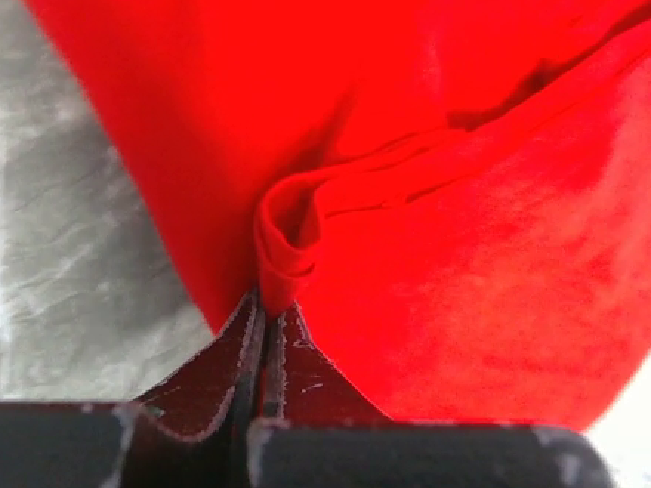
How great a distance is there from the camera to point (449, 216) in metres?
0.189

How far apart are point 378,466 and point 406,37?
152 millimetres

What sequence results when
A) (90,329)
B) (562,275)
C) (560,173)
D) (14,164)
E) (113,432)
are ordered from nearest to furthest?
(113,432) < (14,164) < (90,329) < (560,173) < (562,275)

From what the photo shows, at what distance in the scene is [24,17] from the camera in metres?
0.116

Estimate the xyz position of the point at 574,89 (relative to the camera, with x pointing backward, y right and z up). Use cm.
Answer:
(-20.1, 8.5, 5.3)

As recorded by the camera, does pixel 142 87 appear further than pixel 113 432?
Yes

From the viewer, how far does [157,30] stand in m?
0.125

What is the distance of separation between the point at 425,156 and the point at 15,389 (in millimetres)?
127

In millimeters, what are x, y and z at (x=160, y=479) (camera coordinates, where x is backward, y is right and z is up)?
(-44, -13, -18)

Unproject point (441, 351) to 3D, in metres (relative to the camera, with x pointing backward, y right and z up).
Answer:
(-0.209, 0.041, -0.038)

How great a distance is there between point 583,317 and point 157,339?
0.185 m

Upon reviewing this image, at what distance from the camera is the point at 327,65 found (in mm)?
155

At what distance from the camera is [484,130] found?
0.602ft

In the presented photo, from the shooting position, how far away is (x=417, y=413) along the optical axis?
0.211m

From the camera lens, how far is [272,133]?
5.92 inches

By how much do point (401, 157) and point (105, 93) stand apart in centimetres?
8.4

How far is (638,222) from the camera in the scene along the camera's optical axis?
0.832ft

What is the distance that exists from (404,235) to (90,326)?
95 mm

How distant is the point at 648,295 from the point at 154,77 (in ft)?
0.831

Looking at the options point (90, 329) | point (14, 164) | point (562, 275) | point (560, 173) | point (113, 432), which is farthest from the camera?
point (562, 275)

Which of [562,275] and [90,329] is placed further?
[562,275]

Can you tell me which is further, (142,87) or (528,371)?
(528,371)

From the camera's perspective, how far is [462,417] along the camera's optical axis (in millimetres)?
226
